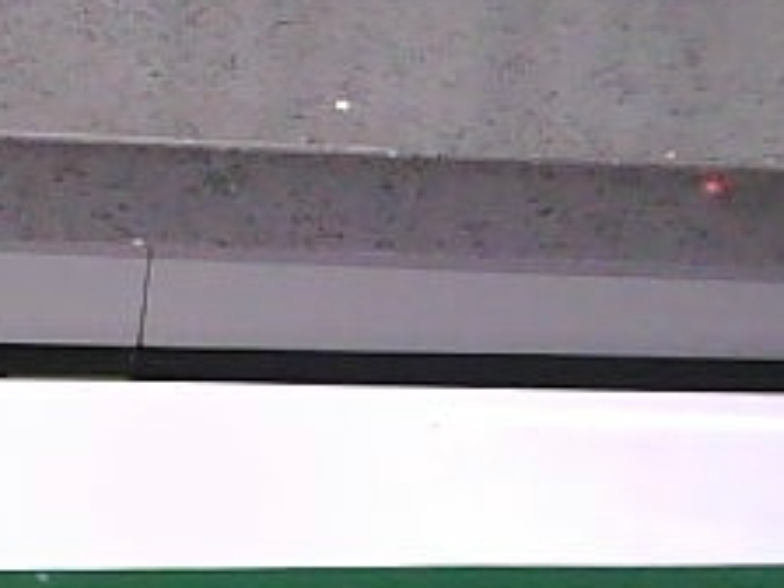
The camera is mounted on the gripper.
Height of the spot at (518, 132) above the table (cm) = 9.5
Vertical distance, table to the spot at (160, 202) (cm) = 7.3
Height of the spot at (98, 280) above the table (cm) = 3.7
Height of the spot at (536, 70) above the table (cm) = 9.4
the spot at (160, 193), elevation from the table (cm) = 7.6
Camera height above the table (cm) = 34.9
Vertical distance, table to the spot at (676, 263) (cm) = 5.5
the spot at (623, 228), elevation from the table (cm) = 6.9
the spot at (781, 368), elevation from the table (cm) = 0.0
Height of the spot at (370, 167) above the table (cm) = 9.0
